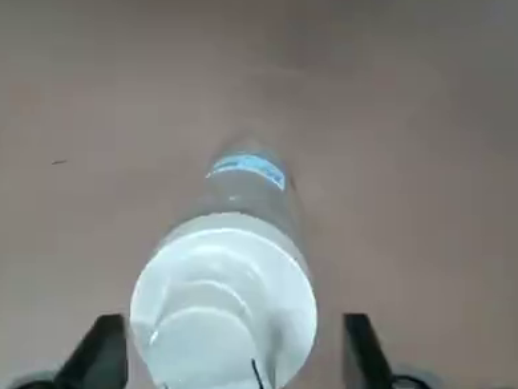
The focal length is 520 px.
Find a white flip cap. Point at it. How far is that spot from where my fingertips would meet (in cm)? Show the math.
Where the fingertips would meet: pixel (237, 329), depth ~ 15.6 cm
White flip cap: pixel (222, 331), depth ~ 12.7 cm
Forward = object depth - fingertip depth = 12.7 - 15.6 = -2.9 cm
Right of the fingertips ~ -0.2 cm
Down from the fingertips ~ -0.9 cm
Straight-line distance = sqrt(forward**2 + right**2 + down**2) = sqrt((-2.9)**2 + (-0.2)**2 + (-0.9)**2) = 3.0 cm
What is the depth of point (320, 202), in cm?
38.4
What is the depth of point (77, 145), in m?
0.38
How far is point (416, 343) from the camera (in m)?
0.40
